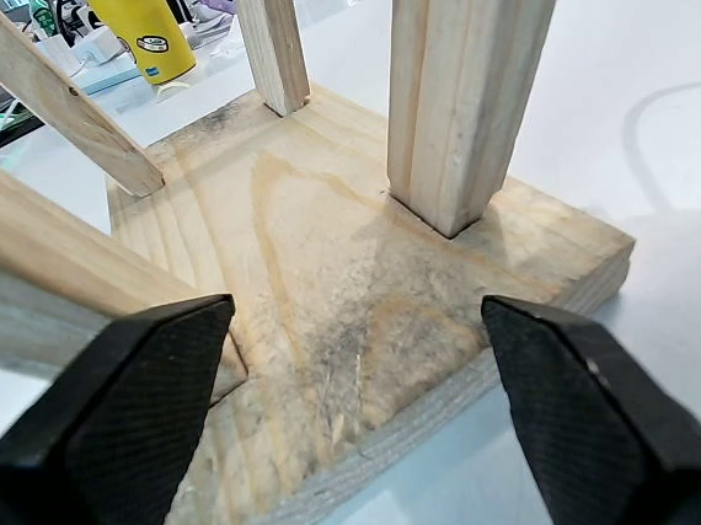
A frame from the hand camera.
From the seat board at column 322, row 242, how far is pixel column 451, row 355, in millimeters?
Close to 66 mm.
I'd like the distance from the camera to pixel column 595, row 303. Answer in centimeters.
Close to 11.9 cm.
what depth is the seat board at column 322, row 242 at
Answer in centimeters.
About 14.1 cm.
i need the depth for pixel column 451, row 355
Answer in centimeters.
Roughly 9.6 cm from the viewpoint.
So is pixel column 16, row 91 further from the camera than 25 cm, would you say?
no
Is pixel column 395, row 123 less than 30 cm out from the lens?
yes
